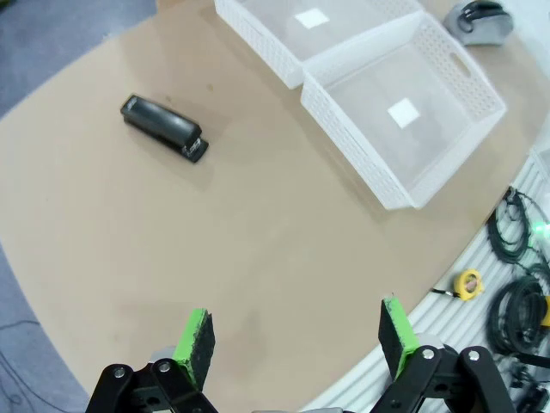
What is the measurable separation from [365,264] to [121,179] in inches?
13.00

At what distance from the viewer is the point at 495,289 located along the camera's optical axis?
58.5 centimetres

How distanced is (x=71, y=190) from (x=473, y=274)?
697mm

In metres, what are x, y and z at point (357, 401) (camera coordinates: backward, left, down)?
(-0.496, -0.142, 0.330)

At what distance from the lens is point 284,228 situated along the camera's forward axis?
0.378 m

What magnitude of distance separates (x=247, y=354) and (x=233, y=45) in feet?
1.404

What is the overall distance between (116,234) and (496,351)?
78.4 cm

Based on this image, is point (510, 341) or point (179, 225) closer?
point (179, 225)

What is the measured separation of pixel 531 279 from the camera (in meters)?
0.564

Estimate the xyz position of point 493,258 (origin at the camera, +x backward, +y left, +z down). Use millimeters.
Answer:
(-596, -491, 83)

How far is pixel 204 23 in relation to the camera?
407mm

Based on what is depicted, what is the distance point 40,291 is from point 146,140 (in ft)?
0.802

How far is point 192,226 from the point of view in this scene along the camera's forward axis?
0.359 meters

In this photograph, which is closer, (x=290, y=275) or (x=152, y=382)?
(x=152, y=382)

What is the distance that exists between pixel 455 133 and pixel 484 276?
0.344 metres

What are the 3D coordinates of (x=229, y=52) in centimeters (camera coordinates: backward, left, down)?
(-40.4, 7.6, -25.0)

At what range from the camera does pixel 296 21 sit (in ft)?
1.404

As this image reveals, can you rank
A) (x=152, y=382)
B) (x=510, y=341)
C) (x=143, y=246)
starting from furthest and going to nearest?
(x=510, y=341) → (x=143, y=246) → (x=152, y=382)

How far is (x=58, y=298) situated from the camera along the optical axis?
31.4cm

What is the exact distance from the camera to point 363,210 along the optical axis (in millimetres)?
399

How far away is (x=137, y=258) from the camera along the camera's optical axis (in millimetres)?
342

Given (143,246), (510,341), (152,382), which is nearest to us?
(152,382)

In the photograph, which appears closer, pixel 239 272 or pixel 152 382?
pixel 152 382
